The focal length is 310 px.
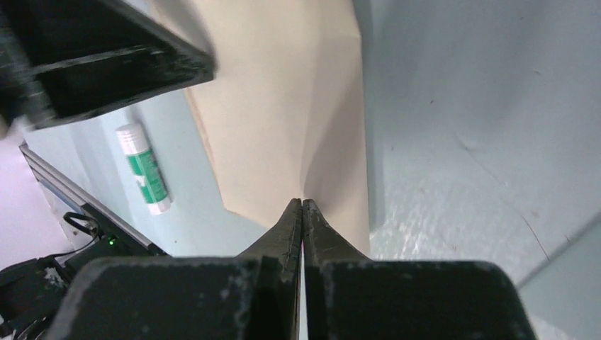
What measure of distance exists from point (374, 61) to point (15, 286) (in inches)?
16.71

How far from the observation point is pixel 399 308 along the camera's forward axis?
0.03m

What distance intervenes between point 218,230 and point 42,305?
232mm

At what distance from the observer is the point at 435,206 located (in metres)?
0.14

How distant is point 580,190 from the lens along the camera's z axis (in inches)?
4.01

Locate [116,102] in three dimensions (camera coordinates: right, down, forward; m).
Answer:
(-0.088, -0.033, 0.144)

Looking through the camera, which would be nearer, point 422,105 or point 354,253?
point 354,253

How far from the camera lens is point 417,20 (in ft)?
0.35

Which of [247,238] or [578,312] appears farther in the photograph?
[247,238]

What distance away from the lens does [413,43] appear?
0.364 feet

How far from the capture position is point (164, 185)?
0.28m

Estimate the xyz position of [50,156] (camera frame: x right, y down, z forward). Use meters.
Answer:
(-0.381, -0.022, 0.456)

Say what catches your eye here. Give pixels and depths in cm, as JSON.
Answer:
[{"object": "green label", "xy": [145, 168], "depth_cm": 25.7}, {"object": "paper", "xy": [290, 156], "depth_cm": 17.2}]

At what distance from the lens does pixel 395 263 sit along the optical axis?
0.04 meters

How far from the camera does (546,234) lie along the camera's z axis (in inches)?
4.49

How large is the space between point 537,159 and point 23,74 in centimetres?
19.3

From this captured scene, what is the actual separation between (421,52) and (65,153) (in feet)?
1.54

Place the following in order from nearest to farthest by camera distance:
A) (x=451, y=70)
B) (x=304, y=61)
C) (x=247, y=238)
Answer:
(x=451, y=70)
(x=304, y=61)
(x=247, y=238)
